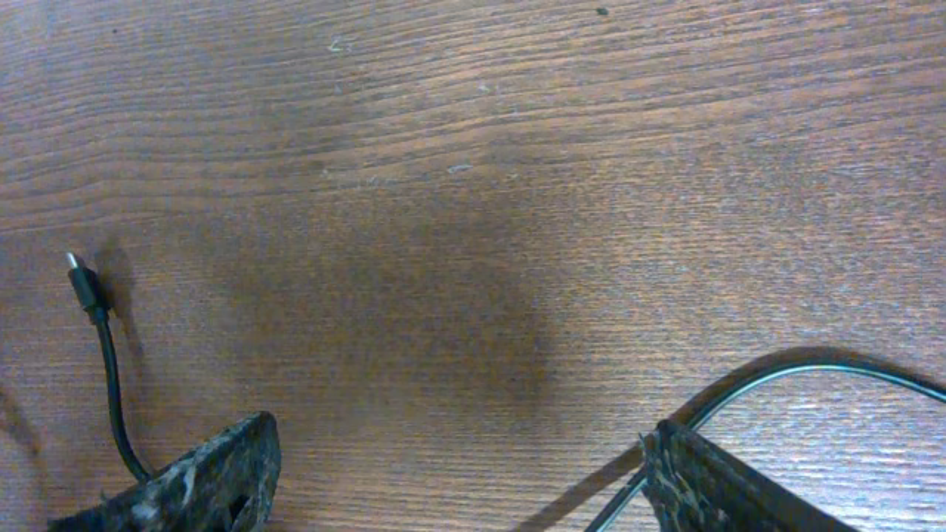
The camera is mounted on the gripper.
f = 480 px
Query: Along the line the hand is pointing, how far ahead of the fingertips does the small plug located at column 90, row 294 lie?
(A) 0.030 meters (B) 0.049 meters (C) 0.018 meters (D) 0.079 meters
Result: (D)
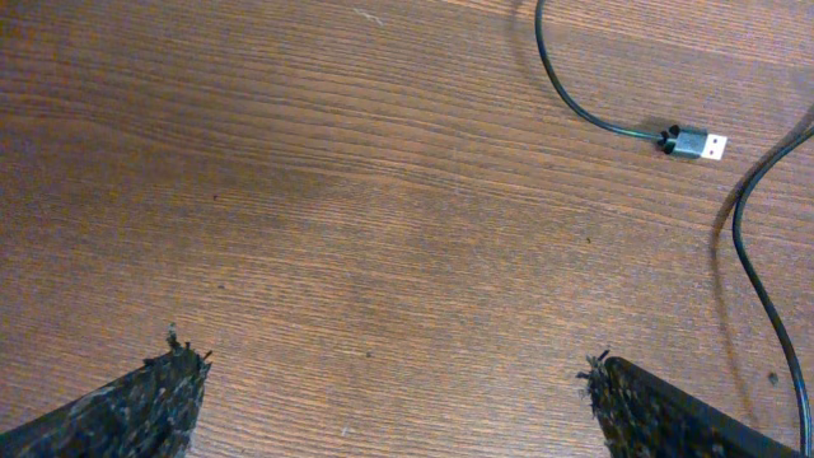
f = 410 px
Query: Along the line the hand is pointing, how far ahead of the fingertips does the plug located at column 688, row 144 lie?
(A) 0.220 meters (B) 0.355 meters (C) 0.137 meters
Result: (C)
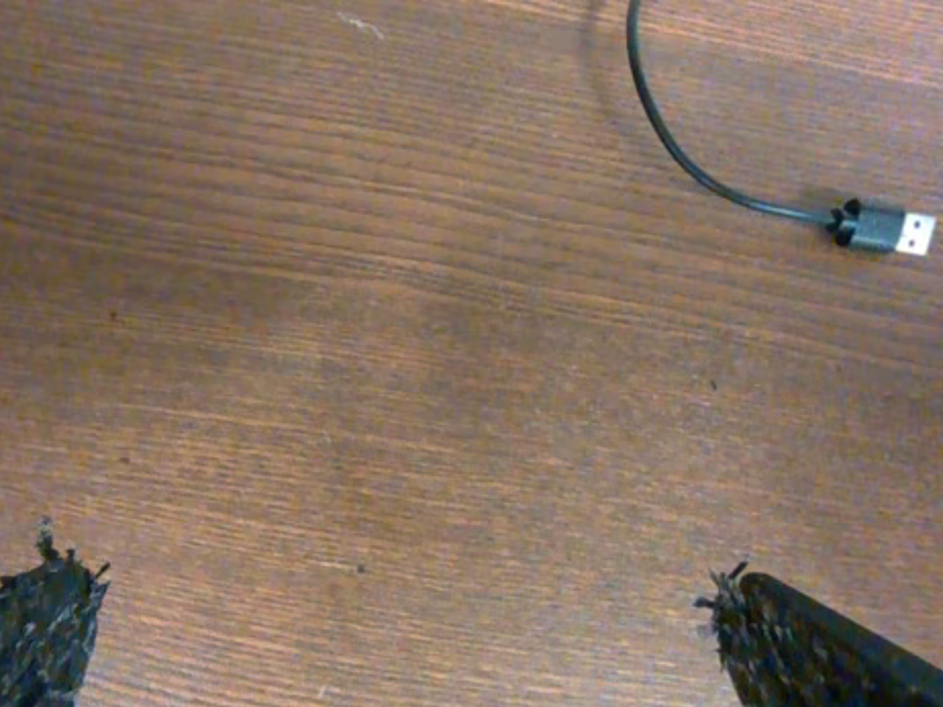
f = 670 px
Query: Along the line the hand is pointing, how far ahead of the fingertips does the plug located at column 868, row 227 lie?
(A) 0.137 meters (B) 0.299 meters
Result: (A)
